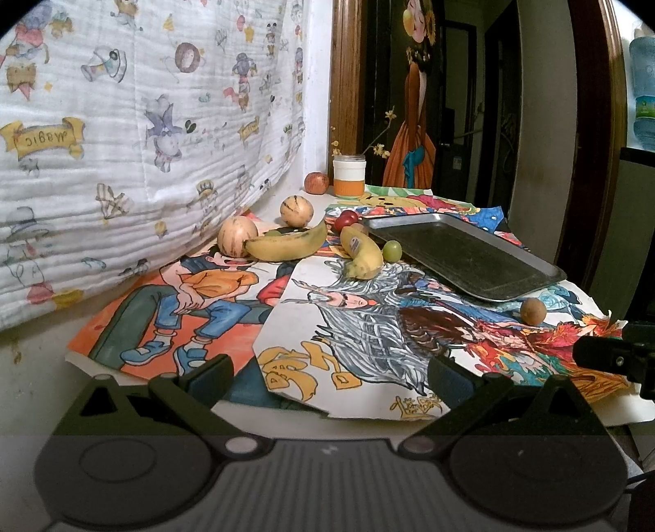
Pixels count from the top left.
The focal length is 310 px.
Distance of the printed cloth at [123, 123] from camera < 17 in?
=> Yes
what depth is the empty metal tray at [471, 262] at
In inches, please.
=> The camera is 15.2 in from the empty metal tray at [471, 262].
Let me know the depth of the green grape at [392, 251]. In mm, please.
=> That's 364 mm.
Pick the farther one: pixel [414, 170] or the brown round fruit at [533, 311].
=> It's pixel [414, 170].
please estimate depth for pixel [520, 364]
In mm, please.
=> Somewhere near 195 mm.
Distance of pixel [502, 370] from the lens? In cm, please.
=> The camera is 18.4 cm from pixel [502, 370].
